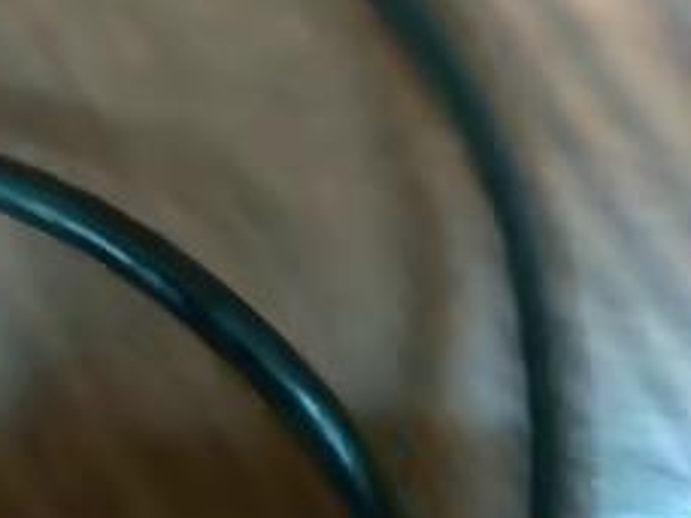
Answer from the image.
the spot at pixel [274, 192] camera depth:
0.10 meters.
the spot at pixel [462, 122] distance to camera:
0.10 meters.
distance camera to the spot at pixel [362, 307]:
0.10 meters.
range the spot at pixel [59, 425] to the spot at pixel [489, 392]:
0.04 meters.
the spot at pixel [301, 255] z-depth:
0.10 meters.
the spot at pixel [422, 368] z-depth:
0.10 meters.
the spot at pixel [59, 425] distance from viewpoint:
0.10 meters.
